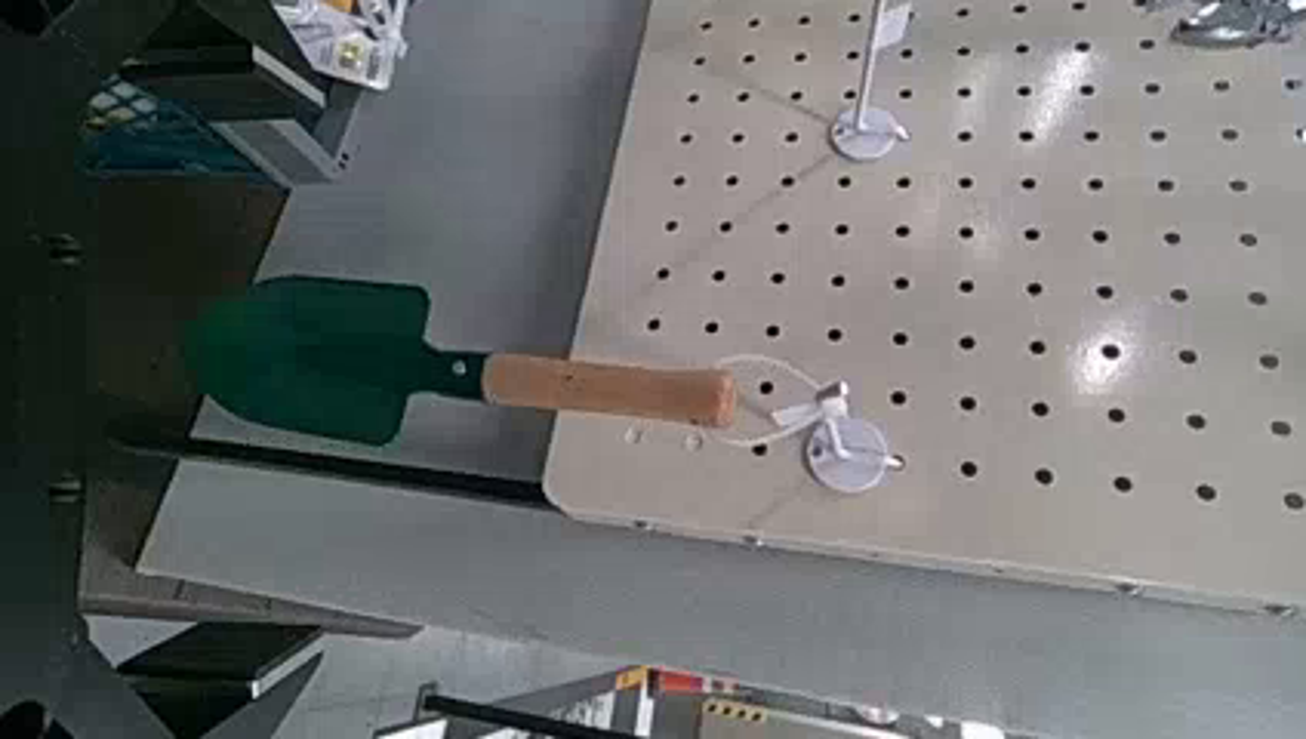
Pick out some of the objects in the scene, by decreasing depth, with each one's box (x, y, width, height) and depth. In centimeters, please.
1. blue plastic basket: [83, 77, 185, 105], 31.0 cm
2. beige metal pegboard: [545, 0, 761, 607], 29.4 cm
3. white pegboard hook: [718, 354, 184, 139], 28.3 cm

